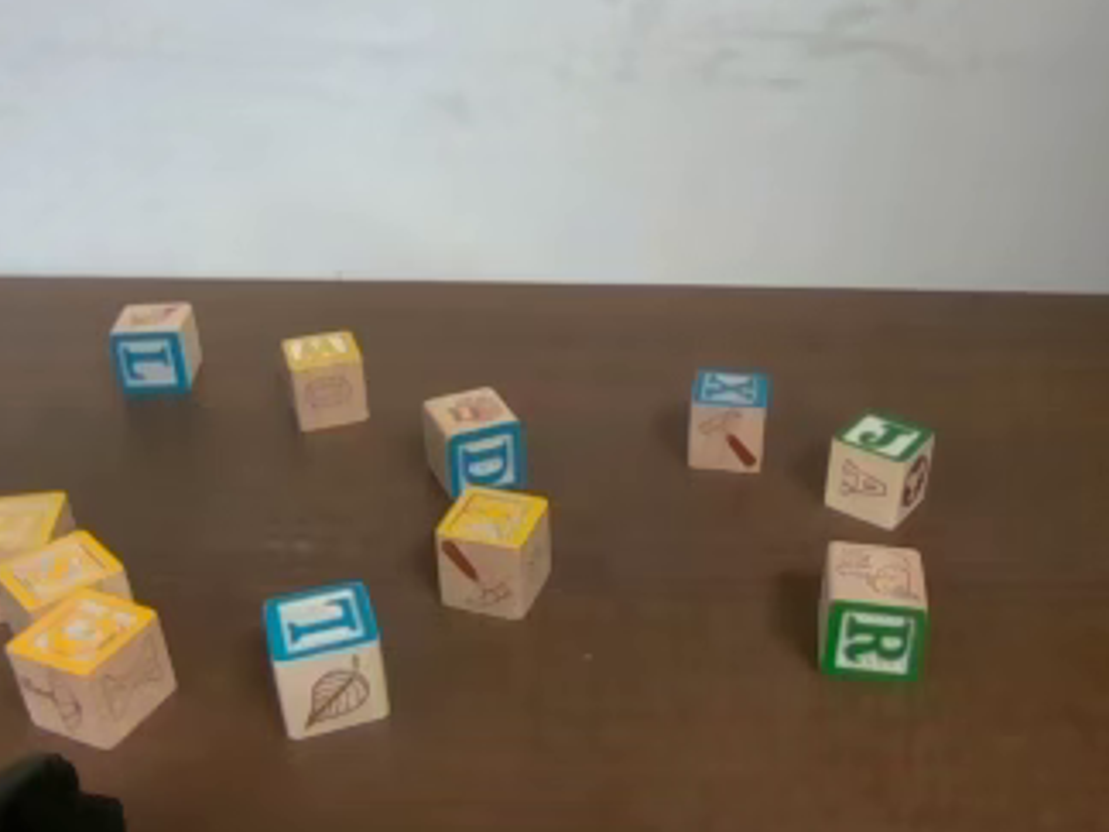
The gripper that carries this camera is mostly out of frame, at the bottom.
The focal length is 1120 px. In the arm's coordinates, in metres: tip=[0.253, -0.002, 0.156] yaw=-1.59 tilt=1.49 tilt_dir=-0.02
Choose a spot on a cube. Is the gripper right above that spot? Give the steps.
Cube: at (320, 624)
Spot straight below the gripper: below the picture
Offset right in the picture ≈ -0.092 m
Offset up in the picture ≈ 0.187 m
Picture right, in the arm's axes = (cos(yaw), sin(yaw)) = (cos(-1.59), sin(-1.59)) = (-0.019, -1.000)
Picture up, in the arm's axes = (-sin(yaw), cos(yaw)) = (1.000, -0.019)
Move = offset right × picture right + offset up × picture up = -0.092 × (-0.019, -1.000) + 0.187 × (1.000, -0.019) = (0.189, 0.088) m
Target = tip + move = (0.253, -0.002) + (0.189, 0.088) = (0.442, 0.086) m
Length of the move = √(0.189² + 0.088²) = 0.208 m
Lined up (within 0.02 m)? 0.208 ≥ 0.02, so no
